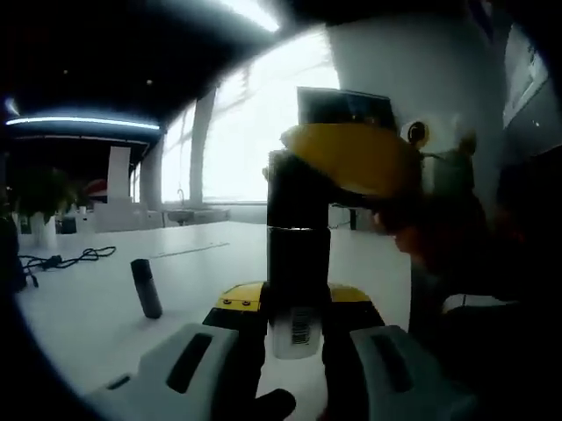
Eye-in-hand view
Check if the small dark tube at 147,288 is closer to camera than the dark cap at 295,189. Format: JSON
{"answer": false}
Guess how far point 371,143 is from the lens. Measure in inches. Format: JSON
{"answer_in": 2.6}
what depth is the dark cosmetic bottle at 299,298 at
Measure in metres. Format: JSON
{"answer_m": 0.088}
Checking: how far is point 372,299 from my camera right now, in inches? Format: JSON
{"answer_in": 9.2}
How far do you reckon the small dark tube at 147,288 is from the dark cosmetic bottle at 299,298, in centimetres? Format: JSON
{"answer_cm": 20.9}
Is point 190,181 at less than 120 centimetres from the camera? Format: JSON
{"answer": false}
